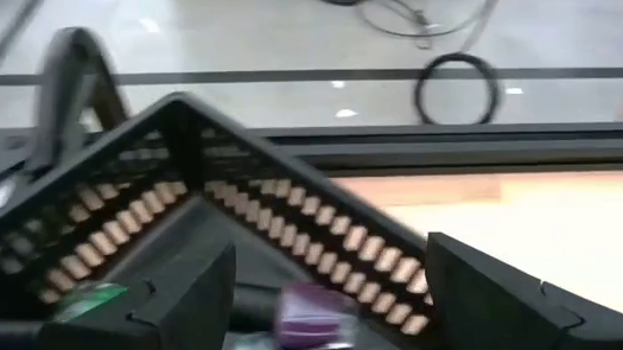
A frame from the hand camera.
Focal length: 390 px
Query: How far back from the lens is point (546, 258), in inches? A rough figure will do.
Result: 7
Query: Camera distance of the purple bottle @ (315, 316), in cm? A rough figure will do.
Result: 14
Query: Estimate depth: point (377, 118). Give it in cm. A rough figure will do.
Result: 143
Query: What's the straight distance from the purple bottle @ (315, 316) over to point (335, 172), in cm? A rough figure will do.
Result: 8
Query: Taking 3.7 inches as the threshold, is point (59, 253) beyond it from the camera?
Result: yes
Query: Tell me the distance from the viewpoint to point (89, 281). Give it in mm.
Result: 156
